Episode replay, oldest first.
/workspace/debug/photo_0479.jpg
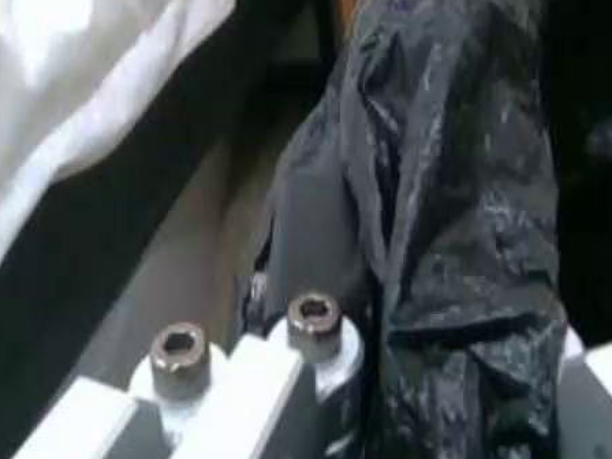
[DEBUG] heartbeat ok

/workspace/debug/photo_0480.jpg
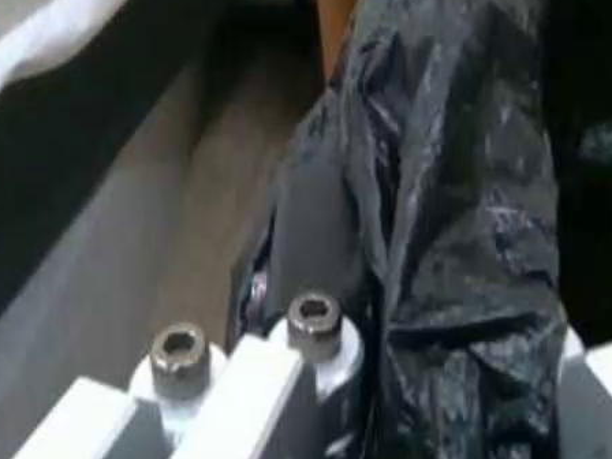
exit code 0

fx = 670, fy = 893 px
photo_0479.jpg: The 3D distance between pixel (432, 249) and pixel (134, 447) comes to 5.1 cm.
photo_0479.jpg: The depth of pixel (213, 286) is 81.1 cm.
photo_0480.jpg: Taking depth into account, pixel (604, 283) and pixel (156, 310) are 58.1 cm apart.
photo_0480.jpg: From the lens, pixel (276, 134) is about 92.1 cm away.
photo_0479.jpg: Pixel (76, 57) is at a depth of 35.2 cm.
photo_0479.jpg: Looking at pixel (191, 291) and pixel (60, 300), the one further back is pixel (191, 291).
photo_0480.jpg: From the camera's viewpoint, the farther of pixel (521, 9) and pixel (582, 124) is pixel (582, 124).
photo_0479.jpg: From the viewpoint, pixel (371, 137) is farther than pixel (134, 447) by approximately 3.3 cm.
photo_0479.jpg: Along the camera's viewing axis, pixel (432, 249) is 10.8 cm out.
